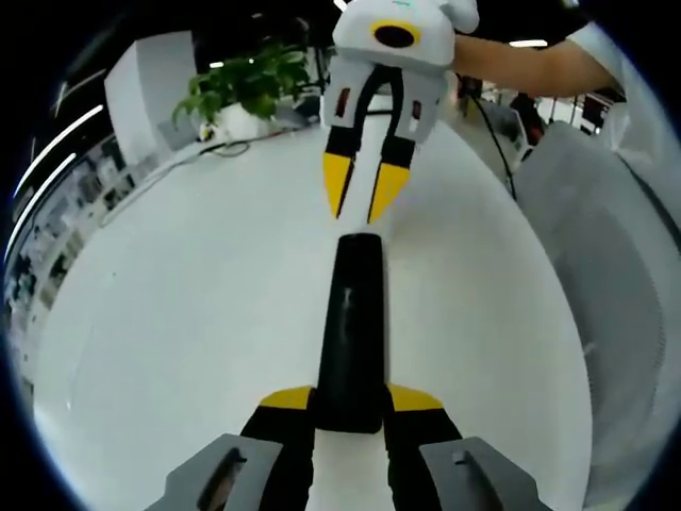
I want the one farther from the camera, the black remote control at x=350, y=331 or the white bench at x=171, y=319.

the white bench

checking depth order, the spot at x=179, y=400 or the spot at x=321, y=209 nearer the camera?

the spot at x=179, y=400

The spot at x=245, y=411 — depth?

11.8 cm

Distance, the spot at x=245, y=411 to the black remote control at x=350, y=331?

9.1 cm

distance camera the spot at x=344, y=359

12.6 cm

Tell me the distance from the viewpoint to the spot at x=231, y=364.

13.9 cm

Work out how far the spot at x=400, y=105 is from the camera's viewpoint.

13.1 cm

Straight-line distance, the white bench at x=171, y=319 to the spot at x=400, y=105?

27.2 cm

